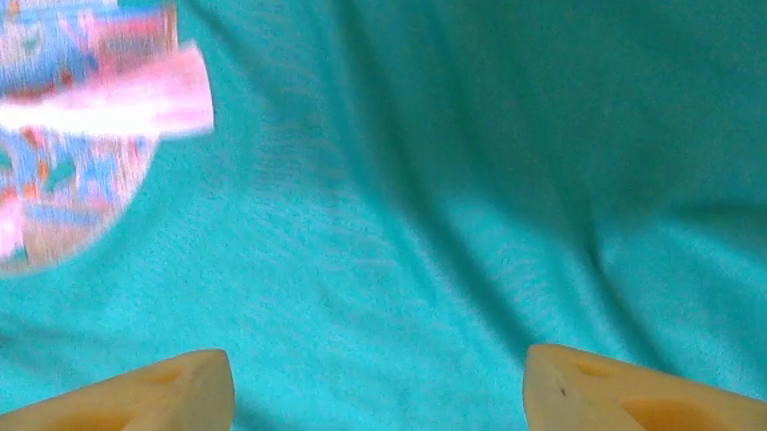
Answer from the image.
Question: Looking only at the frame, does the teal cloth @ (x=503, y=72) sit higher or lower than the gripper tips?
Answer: In the frame, the teal cloth @ (x=503, y=72) appears higher than the gripper tips.

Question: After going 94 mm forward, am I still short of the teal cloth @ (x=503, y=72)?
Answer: no

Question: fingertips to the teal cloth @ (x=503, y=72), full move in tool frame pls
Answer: Move the gripper 3.5 cm right, 3.7 cm up and 6.9 cm forward.

